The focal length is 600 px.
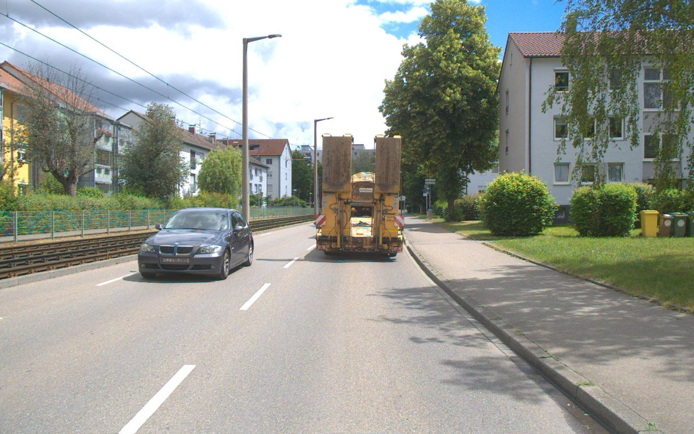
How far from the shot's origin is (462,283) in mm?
11366

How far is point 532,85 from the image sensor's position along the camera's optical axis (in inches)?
1346

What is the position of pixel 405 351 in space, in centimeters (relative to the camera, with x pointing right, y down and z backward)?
(63, 138, -640)

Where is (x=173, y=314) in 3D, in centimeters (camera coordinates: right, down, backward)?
(-238, 127, -819)

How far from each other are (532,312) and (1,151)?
108 feet

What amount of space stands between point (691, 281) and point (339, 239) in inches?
354

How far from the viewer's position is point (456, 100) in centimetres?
4513

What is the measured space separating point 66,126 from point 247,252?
24388 mm

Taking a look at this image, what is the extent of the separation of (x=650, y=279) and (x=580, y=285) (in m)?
1.21

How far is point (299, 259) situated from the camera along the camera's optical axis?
54.4 ft

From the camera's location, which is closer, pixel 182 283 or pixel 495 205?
pixel 182 283

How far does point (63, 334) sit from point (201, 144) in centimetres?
7298

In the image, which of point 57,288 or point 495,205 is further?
point 495,205

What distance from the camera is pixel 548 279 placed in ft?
37.8

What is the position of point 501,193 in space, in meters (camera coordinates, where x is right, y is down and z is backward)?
(6.62, -0.98, -25.43)

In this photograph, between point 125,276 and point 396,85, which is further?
point 396,85

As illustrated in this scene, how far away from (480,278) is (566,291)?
2.16 metres

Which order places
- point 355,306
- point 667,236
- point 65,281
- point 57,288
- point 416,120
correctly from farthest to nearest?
point 416,120
point 667,236
point 65,281
point 57,288
point 355,306

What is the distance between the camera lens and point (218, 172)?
6828 cm

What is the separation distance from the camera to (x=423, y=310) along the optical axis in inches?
353

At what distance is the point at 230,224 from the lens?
1441 centimetres

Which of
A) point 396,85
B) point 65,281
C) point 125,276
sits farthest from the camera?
point 396,85

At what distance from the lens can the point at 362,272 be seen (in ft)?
44.9
